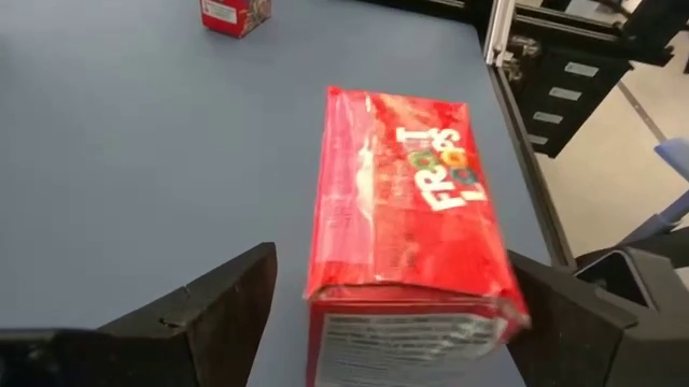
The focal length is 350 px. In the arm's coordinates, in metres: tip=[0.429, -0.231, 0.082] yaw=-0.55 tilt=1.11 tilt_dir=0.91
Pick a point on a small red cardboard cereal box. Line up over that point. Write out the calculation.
Small red cardboard cereal box: pixel (412, 295)
Going straight down, the gripper lands at: (379, 257)
Error right in the image ≈ -0.005 m, ignoring height (the point only appears right of the landing spot because of the viewpoint)
Error up in the image ≈ -0.031 m
Image right, in the arm's axes = (cos(yaw), sin(yaw)) = (cos(-0.55), sin(-0.55)) = (0.853, -0.523)
Image up, in the arm's axes = (-sin(yaw), cos(yaw)) = (0.523, 0.853)
Move = error right × image right + error up × image up = -0.005 × (0.853, -0.523) + (-0.031) × (0.523, 0.853) = (-0.020, -0.024) m
Target = tip + move = (0.429, -0.231) + (-0.020, -0.024) = (0.409, -0.255) m
Length of the move = √((-0.020)² + (-0.024)²) = 0.031 m
Lined up already (within 0.02 m)? 0.031 ≥ 0.02, so no
